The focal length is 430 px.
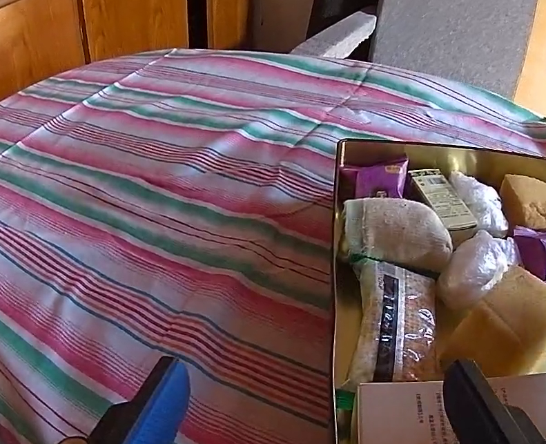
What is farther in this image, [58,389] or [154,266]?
[154,266]

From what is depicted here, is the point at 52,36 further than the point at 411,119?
Yes

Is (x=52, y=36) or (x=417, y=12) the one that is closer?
(x=52, y=36)

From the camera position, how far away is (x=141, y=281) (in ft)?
0.954

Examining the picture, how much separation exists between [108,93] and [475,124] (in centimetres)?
49.7

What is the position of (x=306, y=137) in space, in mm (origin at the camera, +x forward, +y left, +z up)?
(437, -34, 88)

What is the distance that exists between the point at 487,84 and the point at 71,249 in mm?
959

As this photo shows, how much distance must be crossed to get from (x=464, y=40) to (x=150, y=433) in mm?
1048

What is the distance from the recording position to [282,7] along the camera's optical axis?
1.315 metres

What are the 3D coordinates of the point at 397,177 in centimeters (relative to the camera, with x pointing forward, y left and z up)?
(32.4, -9.8, 3.6)

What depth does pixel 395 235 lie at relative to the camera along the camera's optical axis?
10.58 inches

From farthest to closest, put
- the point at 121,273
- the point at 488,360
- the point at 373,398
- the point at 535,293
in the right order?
1. the point at 121,273
2. the point at 535,293
3. the point at 488,360
4. the point at 373,398

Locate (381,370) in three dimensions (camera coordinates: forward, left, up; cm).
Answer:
(19.9, -5.4, -7.4)

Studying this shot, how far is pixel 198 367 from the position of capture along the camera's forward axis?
9.27 inches

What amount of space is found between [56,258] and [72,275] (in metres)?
0.028

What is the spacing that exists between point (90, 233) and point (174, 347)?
145 mm

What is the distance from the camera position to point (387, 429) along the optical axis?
15.1 centimetres

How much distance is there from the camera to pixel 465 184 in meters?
0.318

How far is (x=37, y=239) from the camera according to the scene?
12.73 inches

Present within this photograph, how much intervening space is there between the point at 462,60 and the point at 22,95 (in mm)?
936

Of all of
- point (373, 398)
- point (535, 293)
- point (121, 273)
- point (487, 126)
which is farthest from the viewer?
point (487, 126)

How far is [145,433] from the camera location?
84mm

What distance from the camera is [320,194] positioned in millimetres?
364
